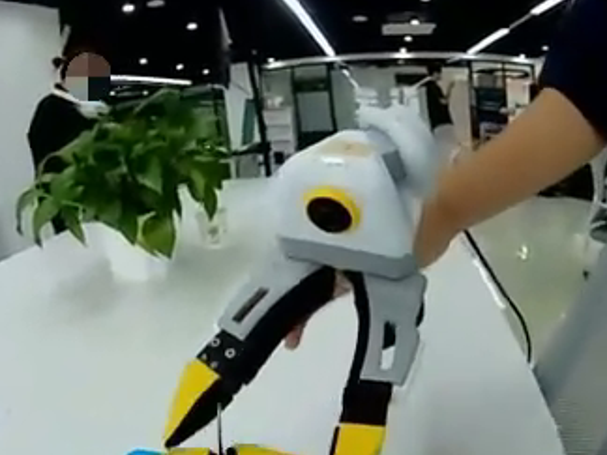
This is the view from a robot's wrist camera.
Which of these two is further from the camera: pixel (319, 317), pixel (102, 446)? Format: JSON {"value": "pixel (319, 317)"}
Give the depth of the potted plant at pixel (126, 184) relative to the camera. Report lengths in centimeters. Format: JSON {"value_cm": 59}
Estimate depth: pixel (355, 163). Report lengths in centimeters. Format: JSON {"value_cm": 18}
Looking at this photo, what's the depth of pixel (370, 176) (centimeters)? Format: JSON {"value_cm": 18}
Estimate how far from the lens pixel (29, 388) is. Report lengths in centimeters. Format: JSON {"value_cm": 36}
